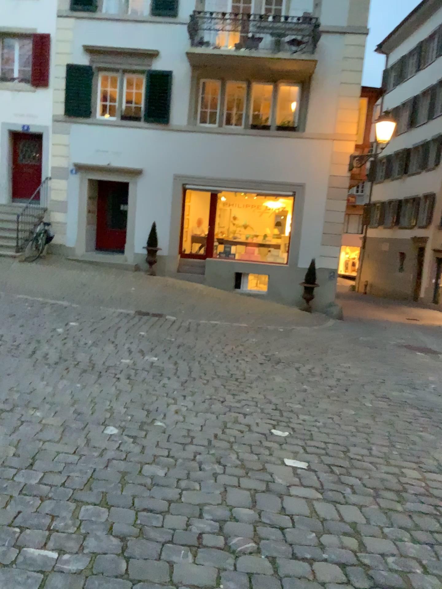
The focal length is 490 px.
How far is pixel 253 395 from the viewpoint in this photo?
4.51 metres

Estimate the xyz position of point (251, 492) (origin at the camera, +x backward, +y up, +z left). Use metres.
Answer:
(-2.67, -1.11, -0.17)

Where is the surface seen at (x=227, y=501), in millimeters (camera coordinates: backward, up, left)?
(-2531, -1101, -40)

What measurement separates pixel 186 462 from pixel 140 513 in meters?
0.63

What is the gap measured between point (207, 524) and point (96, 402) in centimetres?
163

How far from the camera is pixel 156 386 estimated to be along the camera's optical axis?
14.2 feet

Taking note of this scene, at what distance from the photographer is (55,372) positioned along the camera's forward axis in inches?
165

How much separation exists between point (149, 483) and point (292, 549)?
807 mm

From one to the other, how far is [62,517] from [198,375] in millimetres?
2766

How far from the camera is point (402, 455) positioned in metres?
3.61

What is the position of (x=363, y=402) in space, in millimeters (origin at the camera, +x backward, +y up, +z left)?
(-4801, -1121, -1404)

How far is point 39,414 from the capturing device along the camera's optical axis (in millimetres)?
3260

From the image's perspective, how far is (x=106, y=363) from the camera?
4738mm

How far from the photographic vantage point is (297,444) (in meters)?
3.48

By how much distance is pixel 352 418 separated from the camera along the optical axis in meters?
4.26

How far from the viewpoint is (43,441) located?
113 inches
